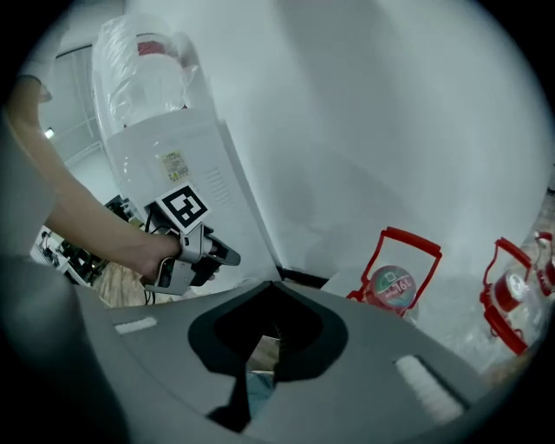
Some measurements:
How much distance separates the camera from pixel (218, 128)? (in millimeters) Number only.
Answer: 297
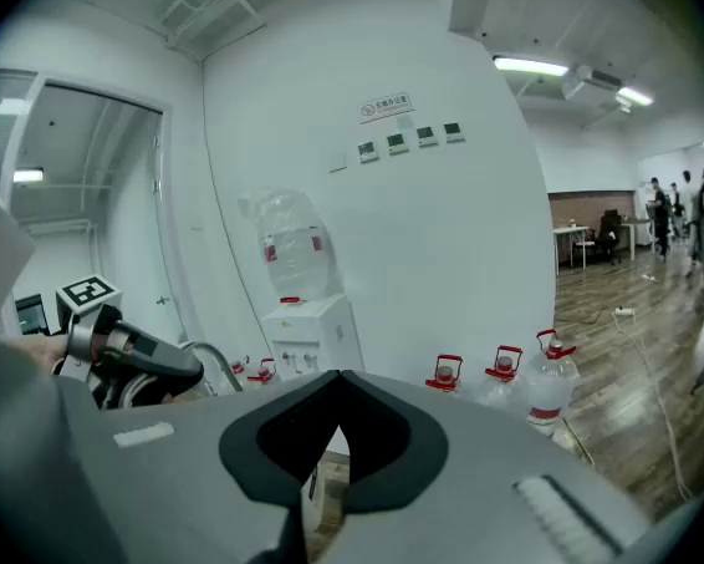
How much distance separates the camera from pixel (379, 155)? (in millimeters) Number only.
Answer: 704
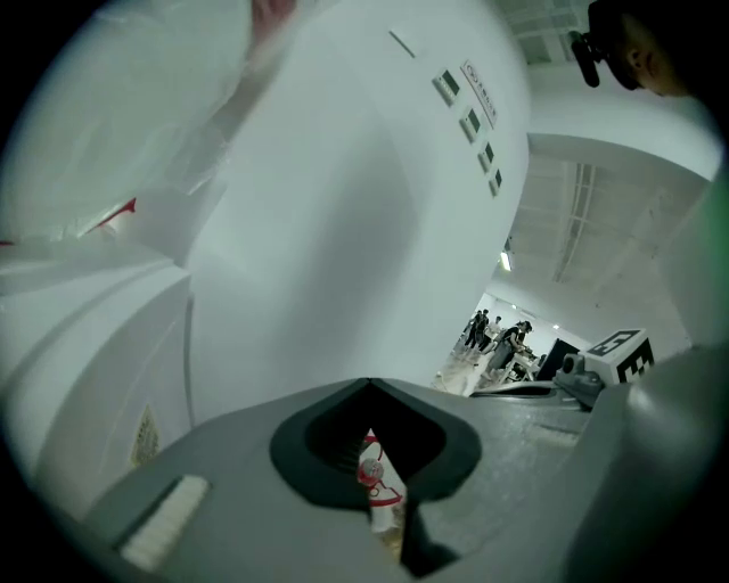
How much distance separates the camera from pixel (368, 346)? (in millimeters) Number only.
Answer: 417
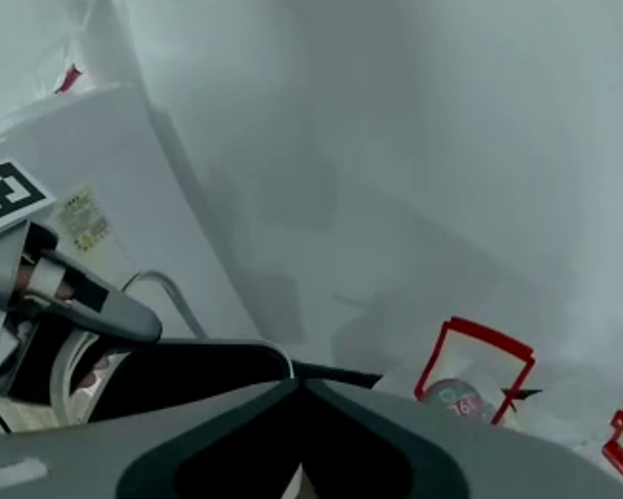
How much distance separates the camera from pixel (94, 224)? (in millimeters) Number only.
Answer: 295
